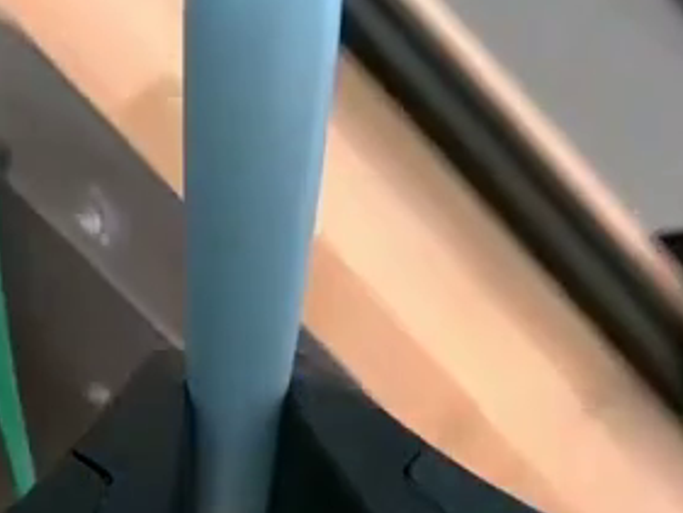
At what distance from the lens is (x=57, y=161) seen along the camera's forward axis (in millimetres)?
237

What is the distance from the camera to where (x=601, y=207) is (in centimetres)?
30.2

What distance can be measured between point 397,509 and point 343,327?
0.672ft

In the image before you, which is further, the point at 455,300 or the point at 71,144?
the point at 455,300

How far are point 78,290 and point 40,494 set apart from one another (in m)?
0.181

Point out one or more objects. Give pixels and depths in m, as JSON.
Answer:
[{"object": "light-blue utensil handle", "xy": [261, 117], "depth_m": 0.080}]

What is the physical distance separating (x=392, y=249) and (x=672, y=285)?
10.2cm

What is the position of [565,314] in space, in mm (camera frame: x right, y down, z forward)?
(77, 21, 306)

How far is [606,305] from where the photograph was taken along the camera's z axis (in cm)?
30.0

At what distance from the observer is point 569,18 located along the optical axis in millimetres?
1482

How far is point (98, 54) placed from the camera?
248mm

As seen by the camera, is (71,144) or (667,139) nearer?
(71,144)

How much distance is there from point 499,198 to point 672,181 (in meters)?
1.324

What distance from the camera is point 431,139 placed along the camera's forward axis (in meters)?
0.292

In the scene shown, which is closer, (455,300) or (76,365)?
(76,365)

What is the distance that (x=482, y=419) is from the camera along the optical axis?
0.943ft

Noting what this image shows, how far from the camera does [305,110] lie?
0.082m

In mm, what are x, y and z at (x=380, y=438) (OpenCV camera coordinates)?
(3, 18, 79)
